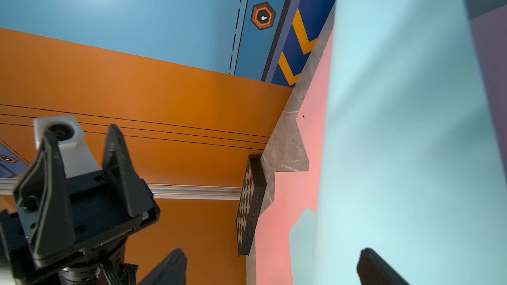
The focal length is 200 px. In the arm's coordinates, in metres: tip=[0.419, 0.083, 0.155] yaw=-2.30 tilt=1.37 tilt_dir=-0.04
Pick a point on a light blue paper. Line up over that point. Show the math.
Light blue paper: at (413, 194)
Where the gripper would land: (481, 254)
Gap right in the image ≈ -0.037 m
Gap up in the image ≈ 0.042 m
Image right, in the arm's axes = (cos(yaw), sin(yaw)) = (cos(-2.30), sin(-2.30)) = (-0.666, -0.746)
Image up, in the arm's axes = (-sin(yaw), cos(yaw)) = (0.746, -0.666)
Move = gap right × image right + gap up × image up = -0.037 × (-0.666, -0.746) + 0.042 × (0.746, -0.666) = (0.056, 0.000) m
Goal = tip + move = (0.419, 0.083) + (0.056, 0.000) = (0.475, 0.083) m
Distance to move = √(0.056² + 0.000²) = 0.056 m
Lined up before the move (within 0.02 m)? 0.056 ≥ 0.02, so no
